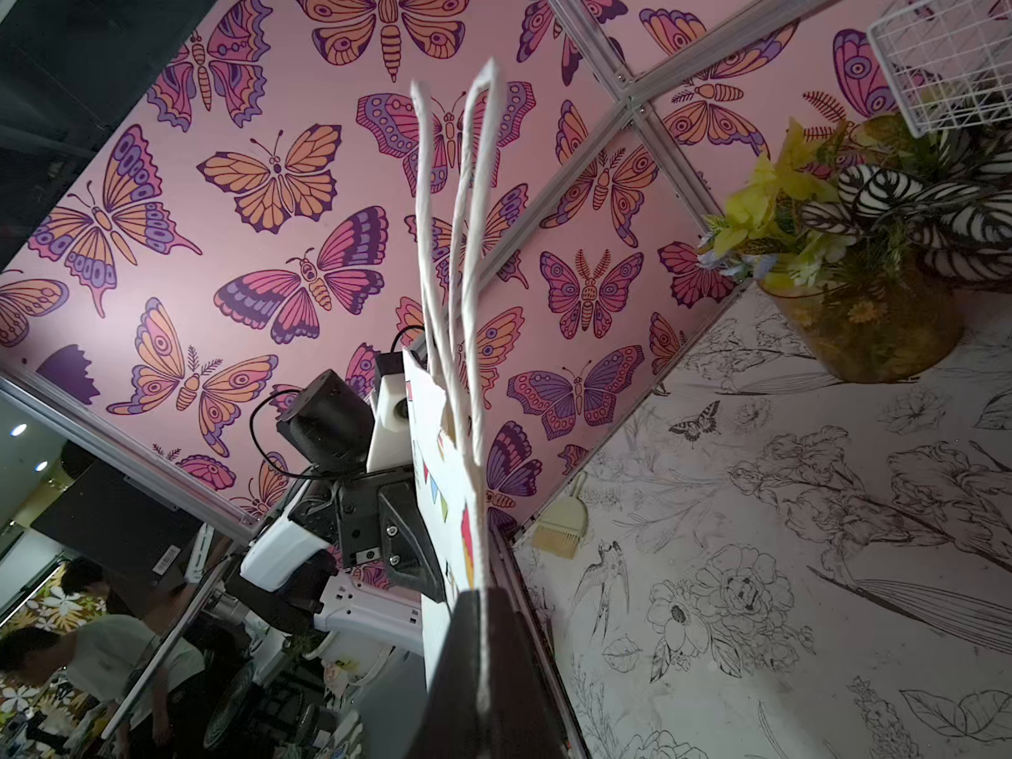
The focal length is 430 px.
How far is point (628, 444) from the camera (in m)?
0.793
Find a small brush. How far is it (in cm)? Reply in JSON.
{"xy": [561, 528], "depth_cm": 78.9}
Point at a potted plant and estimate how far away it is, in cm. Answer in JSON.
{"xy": [860, 254], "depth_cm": 46.4}
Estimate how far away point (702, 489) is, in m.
0.624
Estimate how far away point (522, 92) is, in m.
0.728
